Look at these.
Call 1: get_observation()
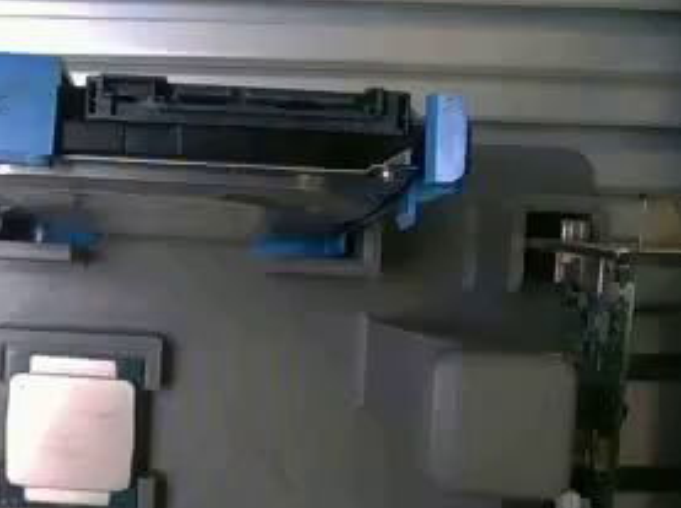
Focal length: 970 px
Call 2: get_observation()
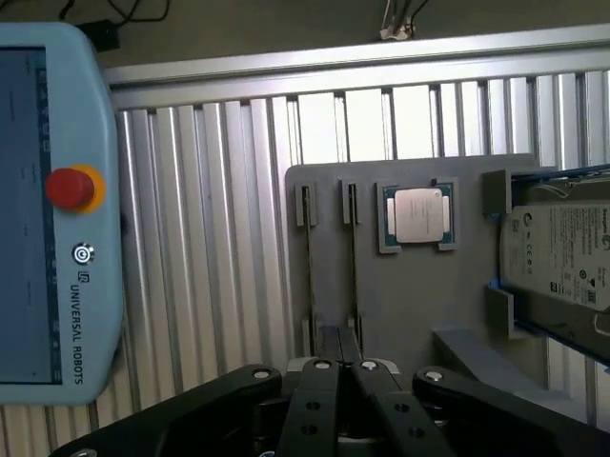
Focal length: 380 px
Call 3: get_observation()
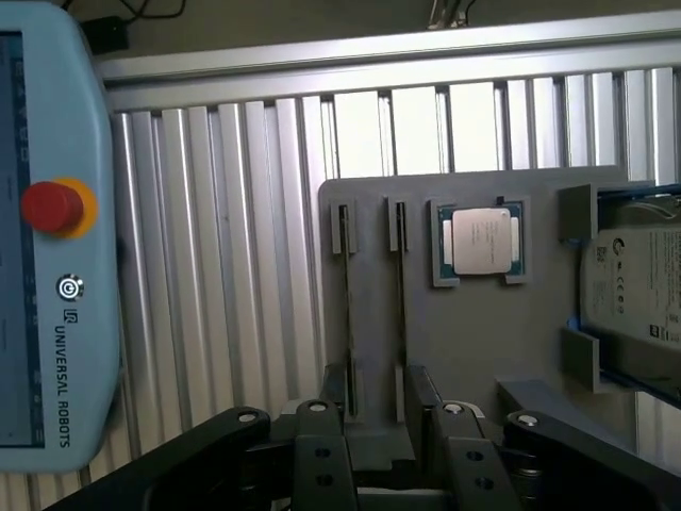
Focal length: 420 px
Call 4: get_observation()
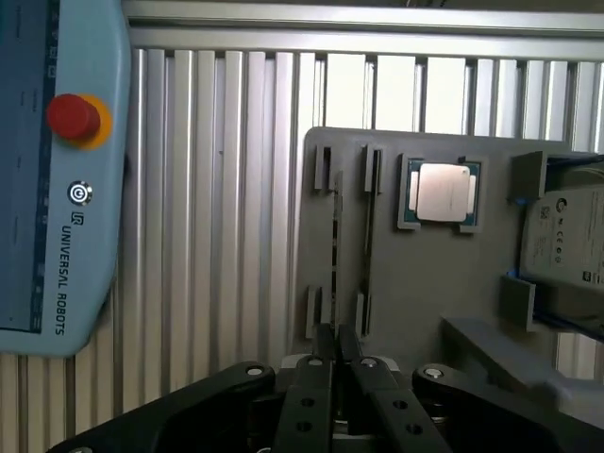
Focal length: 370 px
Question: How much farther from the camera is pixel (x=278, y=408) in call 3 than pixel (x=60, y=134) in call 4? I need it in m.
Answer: 0.061 meters.

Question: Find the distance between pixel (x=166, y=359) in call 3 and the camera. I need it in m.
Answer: 0.299 meters.

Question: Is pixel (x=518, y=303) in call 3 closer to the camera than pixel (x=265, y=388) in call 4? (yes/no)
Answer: No.

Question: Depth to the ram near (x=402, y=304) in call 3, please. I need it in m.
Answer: 0.283 meters.

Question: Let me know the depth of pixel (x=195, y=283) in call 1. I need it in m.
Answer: 0.325 meters.

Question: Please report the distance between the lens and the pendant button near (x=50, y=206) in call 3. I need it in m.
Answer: 0.236 meters.

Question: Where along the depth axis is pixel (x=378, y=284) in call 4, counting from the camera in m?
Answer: 0.292 meters.

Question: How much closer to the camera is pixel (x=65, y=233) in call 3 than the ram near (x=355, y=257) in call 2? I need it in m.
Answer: 0.051 meters.

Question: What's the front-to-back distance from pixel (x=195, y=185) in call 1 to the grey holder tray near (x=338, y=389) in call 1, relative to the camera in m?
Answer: 0.144 meters.

